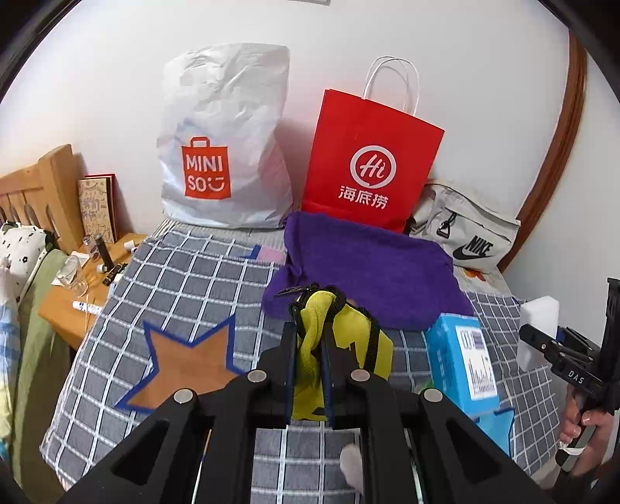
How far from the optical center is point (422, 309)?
0.370 meters

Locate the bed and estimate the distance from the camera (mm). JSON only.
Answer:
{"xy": [186, 271], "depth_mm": 336}

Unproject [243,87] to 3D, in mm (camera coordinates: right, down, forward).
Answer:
(-82, -239, 237)

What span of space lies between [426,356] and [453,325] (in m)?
0.065

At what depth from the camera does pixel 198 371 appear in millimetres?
238

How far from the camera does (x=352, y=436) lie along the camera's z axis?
0.220 metres

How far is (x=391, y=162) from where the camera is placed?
37.7 centimetres

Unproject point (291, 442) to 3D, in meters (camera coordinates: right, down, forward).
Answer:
(-0.015, 0.184, 0.204)

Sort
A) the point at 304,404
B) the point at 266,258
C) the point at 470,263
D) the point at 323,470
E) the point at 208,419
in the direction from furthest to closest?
the point at 470,263
the point at 266,258
the point at 323,470
the point at 304,404
the point at 208,419

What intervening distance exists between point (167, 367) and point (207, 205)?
25.8 cm

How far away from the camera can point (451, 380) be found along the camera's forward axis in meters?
0.244

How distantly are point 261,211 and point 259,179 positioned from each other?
0.243 feet

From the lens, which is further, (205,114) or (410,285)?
(410,285)

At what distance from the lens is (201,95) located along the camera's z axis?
23.2 cm

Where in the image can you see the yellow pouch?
[341, 341]

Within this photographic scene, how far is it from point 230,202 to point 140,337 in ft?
0.803

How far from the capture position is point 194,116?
0.827 feet

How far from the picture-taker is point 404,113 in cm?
31.4

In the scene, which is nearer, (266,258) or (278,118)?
(278,118)
